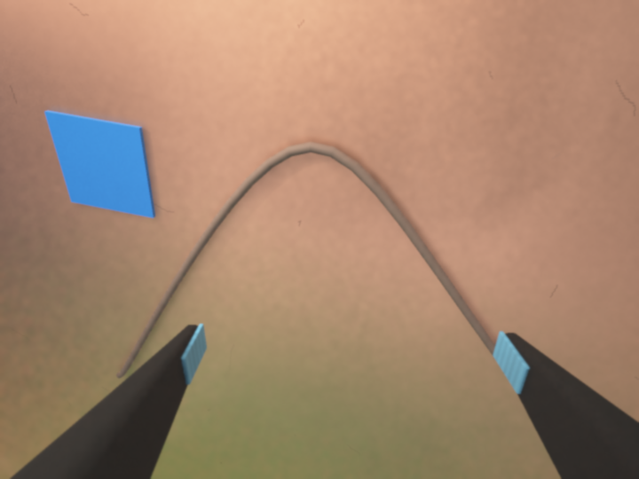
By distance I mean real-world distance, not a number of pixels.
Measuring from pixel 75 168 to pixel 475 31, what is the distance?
20.2 centimetres

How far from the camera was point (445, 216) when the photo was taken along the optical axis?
166 millimetres

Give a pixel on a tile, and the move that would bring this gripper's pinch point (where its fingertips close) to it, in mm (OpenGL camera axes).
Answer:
(103, 163), offset (-125, 75, -62)

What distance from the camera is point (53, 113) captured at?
0.557 ft

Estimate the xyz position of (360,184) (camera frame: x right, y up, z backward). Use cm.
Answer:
(2.0, 2.6, -16.5)

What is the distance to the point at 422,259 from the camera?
18.0 cm

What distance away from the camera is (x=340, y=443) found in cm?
28.5

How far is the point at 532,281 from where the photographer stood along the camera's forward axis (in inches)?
6.94

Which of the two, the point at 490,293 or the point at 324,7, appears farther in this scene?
the point at 490,293

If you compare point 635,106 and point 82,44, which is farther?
point 82,44

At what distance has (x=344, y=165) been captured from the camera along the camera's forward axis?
156 millimetres

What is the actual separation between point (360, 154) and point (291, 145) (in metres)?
0.03

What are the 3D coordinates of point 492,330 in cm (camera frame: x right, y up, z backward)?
(10.0, -5.3, -19.7)

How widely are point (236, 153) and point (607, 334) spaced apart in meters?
0.22

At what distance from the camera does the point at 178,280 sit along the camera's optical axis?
21.2 cm

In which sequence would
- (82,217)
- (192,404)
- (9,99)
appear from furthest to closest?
1. (192,404)
2. (82,217)
3. (9,99)

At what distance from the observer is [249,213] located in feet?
0.60

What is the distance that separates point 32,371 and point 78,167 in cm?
23.9
